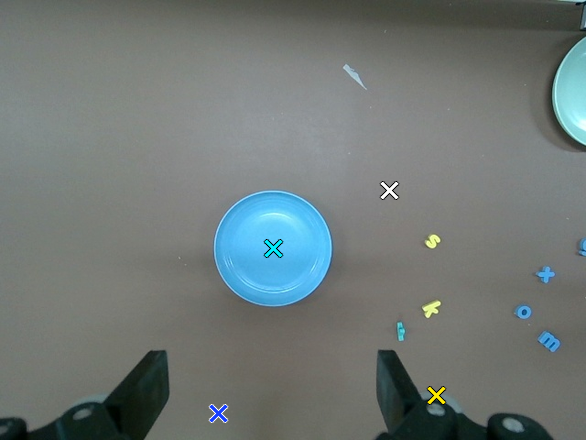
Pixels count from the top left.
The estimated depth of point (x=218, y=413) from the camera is 65.1 cm.
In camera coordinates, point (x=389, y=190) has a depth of 61.6 cm.
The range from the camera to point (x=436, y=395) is 66.0 cm.
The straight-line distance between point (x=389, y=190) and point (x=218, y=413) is 51.2 cm.
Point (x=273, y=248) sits 61.5 cm from the camera.
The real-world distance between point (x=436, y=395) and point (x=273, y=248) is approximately 41.3 cm.
